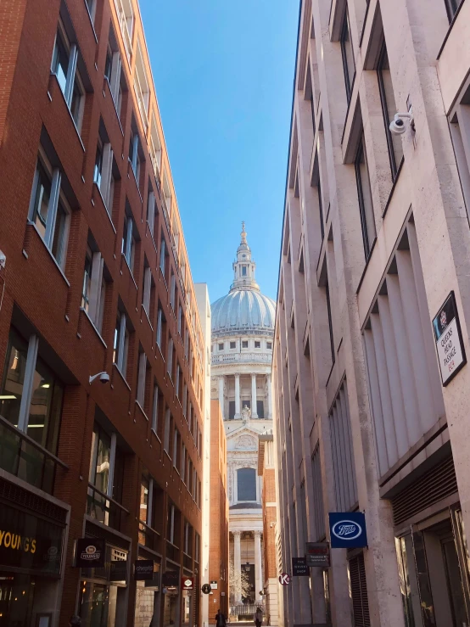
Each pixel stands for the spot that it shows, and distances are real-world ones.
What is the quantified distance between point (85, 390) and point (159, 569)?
43.0ft

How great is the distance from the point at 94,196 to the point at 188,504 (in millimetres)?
24471

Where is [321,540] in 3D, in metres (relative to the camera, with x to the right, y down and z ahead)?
(2.96, 7.79, 22.09)

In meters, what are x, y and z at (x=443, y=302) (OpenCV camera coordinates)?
(2.80, -0.15, 8.64)

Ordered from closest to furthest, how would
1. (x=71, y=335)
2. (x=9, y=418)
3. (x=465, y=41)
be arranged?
1. (x=465, y=41)
2. (x=9, y=418)
3. (x=71, y=335)

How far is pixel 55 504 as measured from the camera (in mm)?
13070

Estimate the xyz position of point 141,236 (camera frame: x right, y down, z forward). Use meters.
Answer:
(-3.46, -2.85, 23.72)

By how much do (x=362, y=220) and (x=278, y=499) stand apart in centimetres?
3779

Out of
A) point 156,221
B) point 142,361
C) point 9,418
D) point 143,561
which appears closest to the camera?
point 9,418

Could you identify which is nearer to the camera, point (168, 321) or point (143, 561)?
point (143, 561)

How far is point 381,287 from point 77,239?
283 inches

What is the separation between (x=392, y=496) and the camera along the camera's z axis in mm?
12633

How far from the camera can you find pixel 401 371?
1128 centimetres

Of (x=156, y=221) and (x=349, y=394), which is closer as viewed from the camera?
(x=349, y=394)

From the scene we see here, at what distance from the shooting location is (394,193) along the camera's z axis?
1151cm

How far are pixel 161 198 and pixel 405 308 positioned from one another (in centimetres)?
2032

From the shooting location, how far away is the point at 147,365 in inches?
976

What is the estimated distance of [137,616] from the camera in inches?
830

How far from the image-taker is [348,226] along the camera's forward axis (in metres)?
15.7

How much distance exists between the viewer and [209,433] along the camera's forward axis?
2532 inches

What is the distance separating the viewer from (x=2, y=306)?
34.5 feet

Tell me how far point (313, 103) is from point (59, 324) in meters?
14.0

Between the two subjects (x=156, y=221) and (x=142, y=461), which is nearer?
(x=142, y=461)
